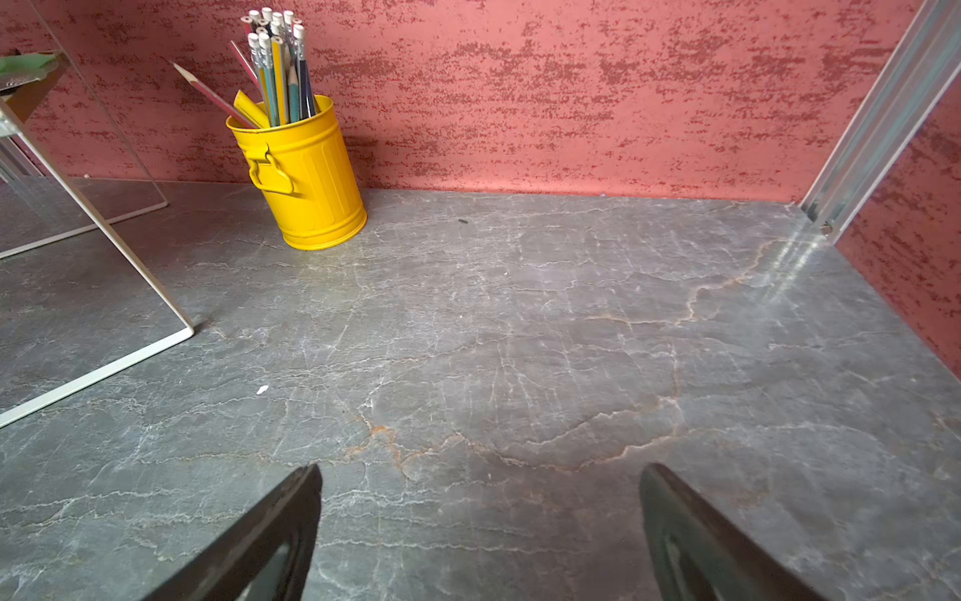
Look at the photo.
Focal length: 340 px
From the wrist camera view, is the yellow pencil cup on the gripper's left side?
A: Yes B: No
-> A
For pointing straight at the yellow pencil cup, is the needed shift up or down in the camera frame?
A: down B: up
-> B
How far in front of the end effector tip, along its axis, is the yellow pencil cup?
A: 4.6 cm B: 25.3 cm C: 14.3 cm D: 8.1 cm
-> B
